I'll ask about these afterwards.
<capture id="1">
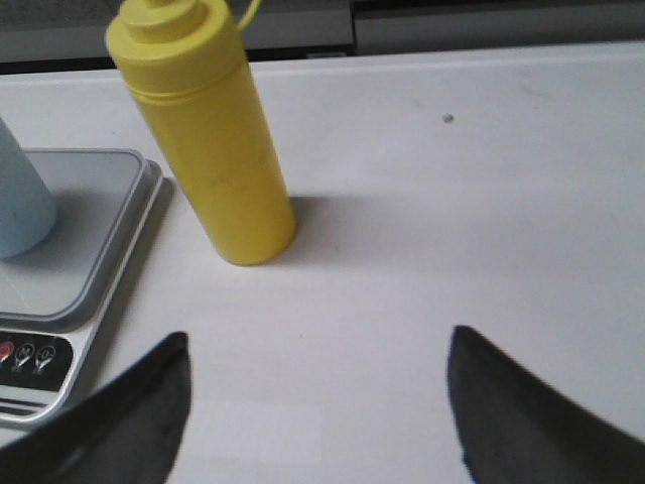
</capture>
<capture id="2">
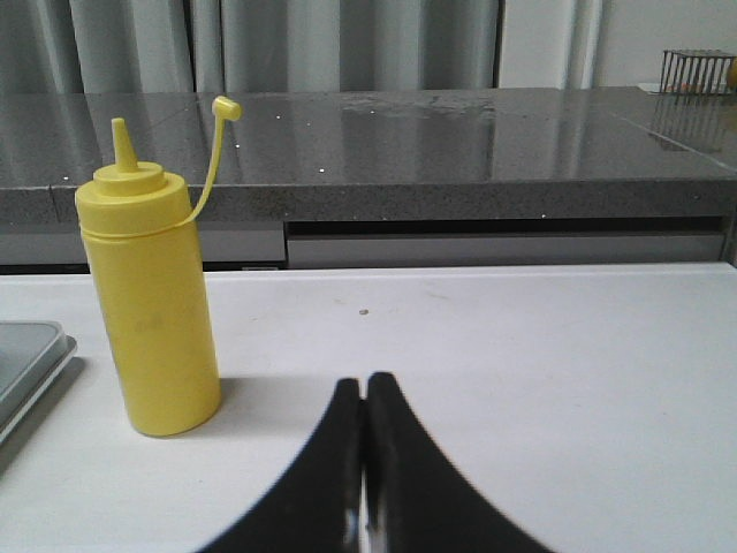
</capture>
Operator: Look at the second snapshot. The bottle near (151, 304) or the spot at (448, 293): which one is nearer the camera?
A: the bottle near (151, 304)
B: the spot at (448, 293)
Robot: A
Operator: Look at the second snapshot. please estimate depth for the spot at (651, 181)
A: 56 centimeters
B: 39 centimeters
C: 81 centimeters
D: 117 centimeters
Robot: A
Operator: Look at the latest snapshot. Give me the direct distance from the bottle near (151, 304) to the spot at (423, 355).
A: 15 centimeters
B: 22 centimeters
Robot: B
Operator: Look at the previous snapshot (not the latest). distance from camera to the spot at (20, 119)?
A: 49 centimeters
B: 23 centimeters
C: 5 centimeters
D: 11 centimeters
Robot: A
